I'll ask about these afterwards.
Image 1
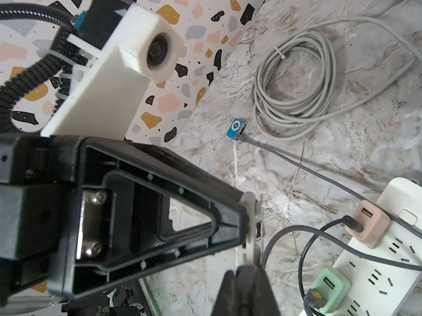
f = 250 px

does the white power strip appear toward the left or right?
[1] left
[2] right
[2] right
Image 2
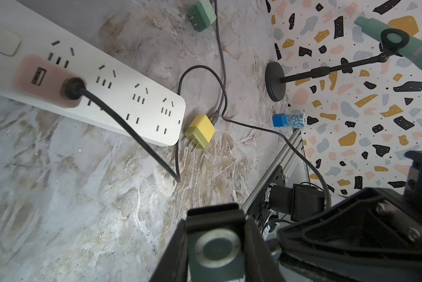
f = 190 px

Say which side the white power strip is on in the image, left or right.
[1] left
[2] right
[1] left
